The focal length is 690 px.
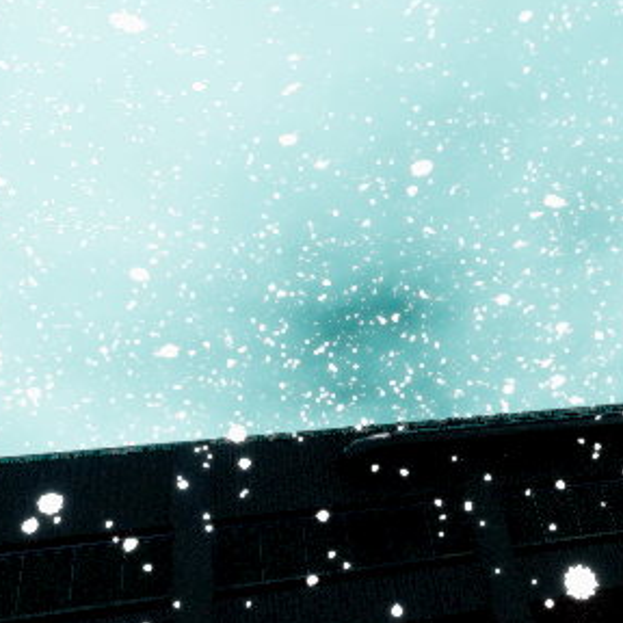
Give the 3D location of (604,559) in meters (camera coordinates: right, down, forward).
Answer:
(8.45, 7.12, 19.01)

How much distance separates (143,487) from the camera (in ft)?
64.9

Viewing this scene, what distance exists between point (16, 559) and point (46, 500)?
1584cm

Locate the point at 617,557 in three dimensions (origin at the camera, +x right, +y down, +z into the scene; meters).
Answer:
(8.87, 7.10, 19.05)

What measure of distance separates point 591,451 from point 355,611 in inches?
352

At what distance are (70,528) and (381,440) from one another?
827cm

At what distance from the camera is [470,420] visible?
21.4m

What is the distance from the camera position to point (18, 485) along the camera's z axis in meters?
19.7

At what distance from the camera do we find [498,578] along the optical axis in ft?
60.3

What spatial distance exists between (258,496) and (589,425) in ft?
32.7

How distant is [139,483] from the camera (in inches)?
782

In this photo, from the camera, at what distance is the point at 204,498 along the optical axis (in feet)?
63.8

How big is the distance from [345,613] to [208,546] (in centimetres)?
389

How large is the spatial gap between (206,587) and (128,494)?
3.40 m

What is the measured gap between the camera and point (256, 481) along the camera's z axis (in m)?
20.0

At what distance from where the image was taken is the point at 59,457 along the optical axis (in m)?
20.1

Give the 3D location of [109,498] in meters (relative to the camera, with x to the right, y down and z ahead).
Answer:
(-5.14, 4.94, 19.57)

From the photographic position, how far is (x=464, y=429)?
784 inches
